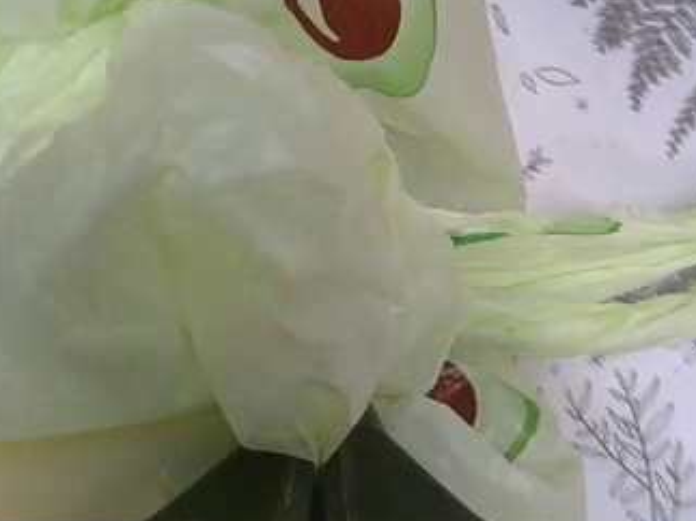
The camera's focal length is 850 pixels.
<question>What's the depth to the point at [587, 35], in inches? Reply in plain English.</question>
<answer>I'd estimate 7.4 in.</answer>
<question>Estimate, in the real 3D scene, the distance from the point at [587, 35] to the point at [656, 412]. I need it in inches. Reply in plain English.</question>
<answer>approx 3.4 in</answer>
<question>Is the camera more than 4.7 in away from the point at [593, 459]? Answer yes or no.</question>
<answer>yes</answer>
